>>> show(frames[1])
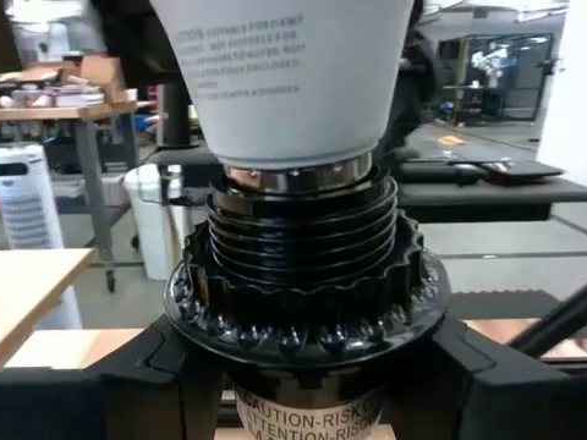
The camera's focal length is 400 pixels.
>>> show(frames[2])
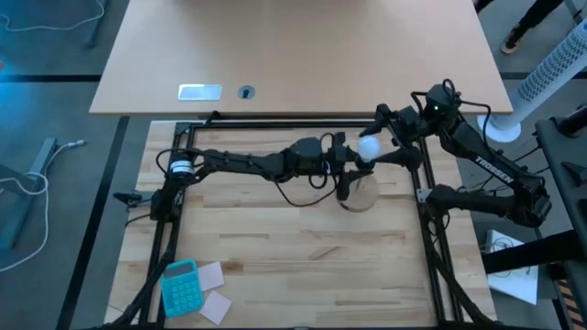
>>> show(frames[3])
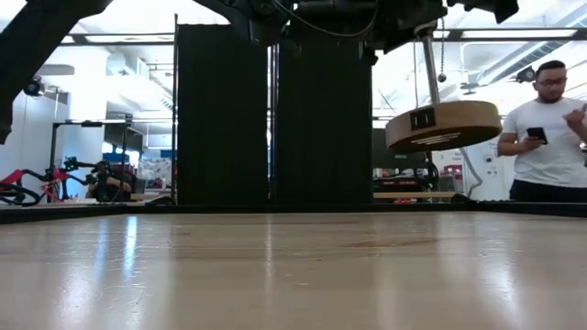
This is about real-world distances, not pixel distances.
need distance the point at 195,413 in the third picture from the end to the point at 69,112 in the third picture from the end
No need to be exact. ~82 inches.
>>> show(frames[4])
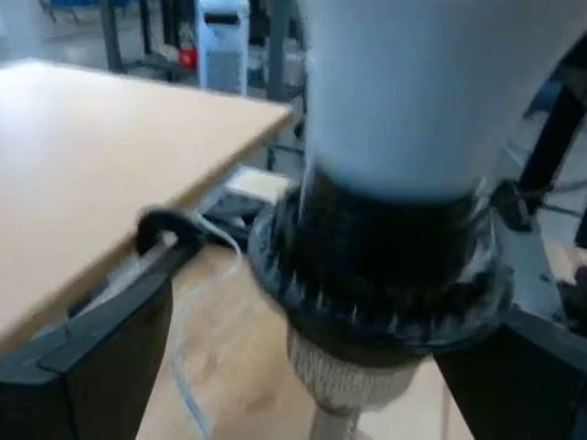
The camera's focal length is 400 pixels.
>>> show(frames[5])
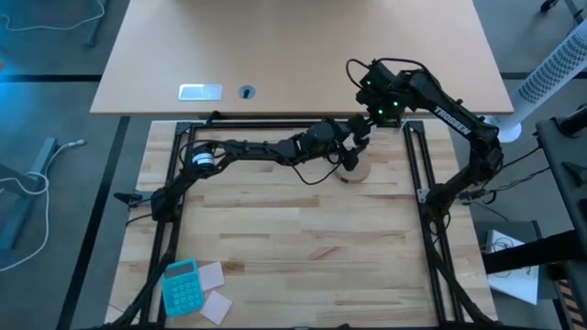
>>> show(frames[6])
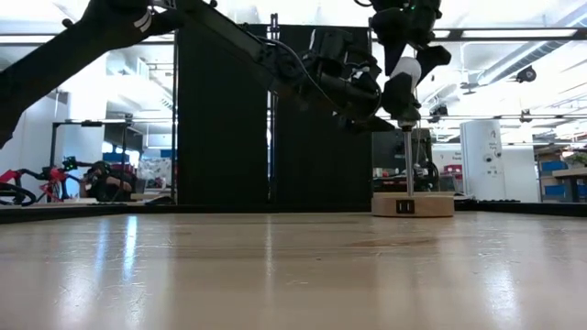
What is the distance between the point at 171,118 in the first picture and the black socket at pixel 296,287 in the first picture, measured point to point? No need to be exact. ~27 inches.
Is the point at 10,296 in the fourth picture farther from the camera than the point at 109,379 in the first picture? Yes.
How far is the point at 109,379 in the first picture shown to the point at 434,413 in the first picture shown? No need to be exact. ~2 inches.
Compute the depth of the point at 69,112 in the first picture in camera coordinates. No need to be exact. ~70 inches.
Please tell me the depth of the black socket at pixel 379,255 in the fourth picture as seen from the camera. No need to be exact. ~3 inches.
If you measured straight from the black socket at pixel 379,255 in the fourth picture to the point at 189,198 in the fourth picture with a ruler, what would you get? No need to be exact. ~18 inches.
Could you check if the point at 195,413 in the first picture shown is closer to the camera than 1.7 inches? No.
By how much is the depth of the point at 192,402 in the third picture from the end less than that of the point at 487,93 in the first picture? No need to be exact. 185 inches.
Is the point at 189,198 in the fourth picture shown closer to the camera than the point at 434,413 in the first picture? No.
